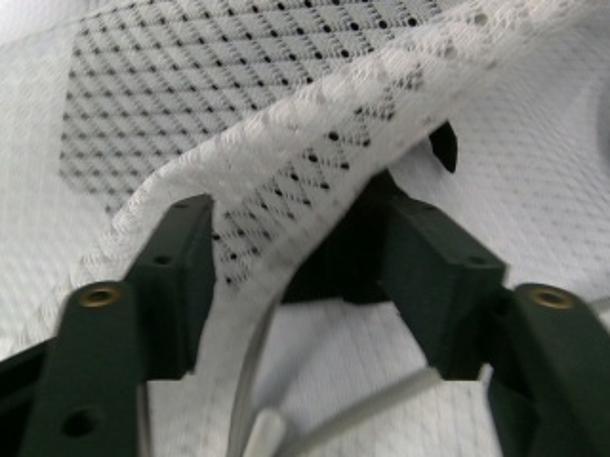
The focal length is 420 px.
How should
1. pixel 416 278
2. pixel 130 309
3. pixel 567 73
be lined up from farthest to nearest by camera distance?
pixel 567 73
pixel 416 278
pixel 130 309

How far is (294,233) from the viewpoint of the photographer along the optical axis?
0.125 m

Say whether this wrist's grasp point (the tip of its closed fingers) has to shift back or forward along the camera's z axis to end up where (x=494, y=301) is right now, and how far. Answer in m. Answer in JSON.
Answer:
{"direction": "back", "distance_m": 0.036}

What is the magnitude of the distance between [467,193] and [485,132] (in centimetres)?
3.7

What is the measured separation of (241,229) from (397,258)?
0.175 feet

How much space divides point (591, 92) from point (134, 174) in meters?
0.230

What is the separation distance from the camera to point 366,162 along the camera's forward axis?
11.7cm

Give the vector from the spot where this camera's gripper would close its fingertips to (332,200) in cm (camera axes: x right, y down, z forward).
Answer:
(0.7, -1.0, 0.8)

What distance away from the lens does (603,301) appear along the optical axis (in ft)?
0.553

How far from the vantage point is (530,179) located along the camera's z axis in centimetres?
19.6

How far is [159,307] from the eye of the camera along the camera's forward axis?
75 millimetres

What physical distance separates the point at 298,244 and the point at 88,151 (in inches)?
5.10

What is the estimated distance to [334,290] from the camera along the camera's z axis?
16.1 cm

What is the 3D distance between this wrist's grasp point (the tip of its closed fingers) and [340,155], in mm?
24

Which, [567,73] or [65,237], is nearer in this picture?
[65,237]

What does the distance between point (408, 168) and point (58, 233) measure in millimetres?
168

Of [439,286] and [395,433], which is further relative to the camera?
[395,433]

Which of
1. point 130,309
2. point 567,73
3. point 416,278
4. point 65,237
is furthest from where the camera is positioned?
point 567,73

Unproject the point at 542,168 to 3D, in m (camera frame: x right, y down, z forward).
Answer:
(0.109, -0.028, 0.199)

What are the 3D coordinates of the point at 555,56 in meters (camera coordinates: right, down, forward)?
(0.133, -0.092, 0.231)

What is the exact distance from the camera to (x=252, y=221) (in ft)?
0.420

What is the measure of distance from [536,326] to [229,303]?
0.321ft

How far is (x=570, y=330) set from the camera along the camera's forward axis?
6.5cm

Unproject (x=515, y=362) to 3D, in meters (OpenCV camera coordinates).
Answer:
(0.033, 0.021, 0.068)

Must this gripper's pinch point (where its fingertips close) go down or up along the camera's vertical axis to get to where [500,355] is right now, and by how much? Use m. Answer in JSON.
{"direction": "down", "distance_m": 0.019}

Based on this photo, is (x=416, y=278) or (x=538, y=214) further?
(x=538, y=214)

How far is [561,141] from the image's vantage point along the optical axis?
20.5 cm
